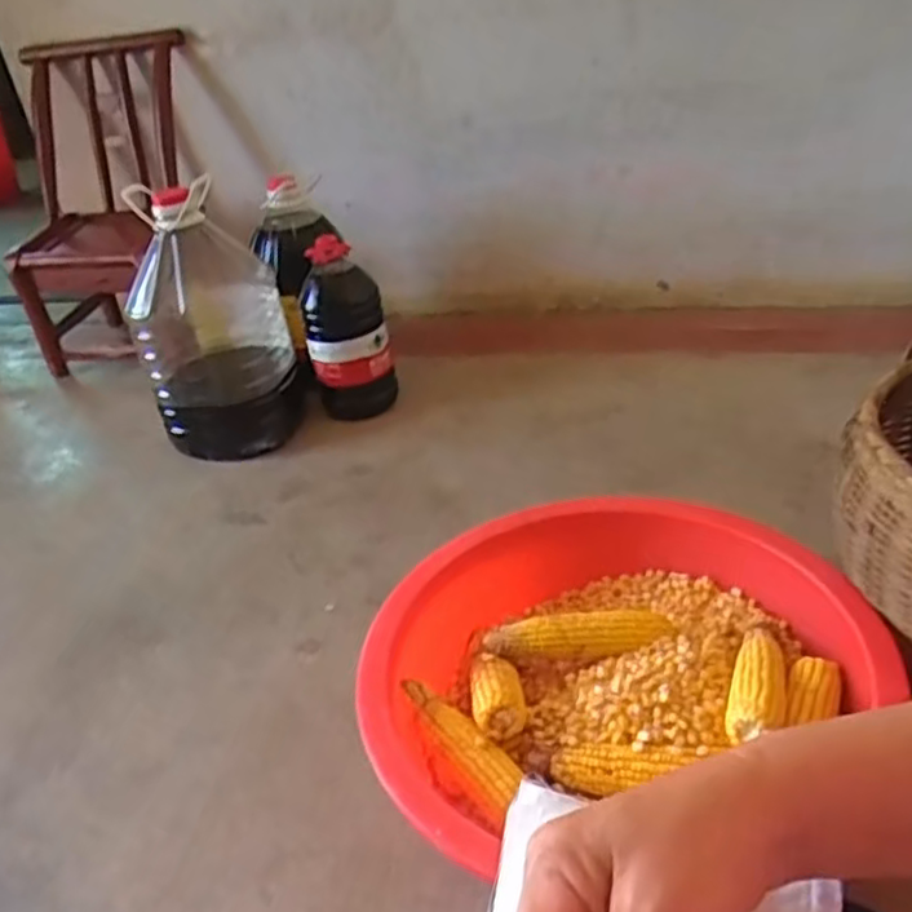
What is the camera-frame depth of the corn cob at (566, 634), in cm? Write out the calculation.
Edge pixels: (481, 642), (675, 631)
True size parallel to the image plane ≈ 21.4 cm
Size in the image = √((675 - 481)² + (642 - 631)²) = 194 px
Focal length ≈ 840 px
Distance from the camera = focal length × true size / size in the image = 840 × 21.4 / 194 = 92.7 cm
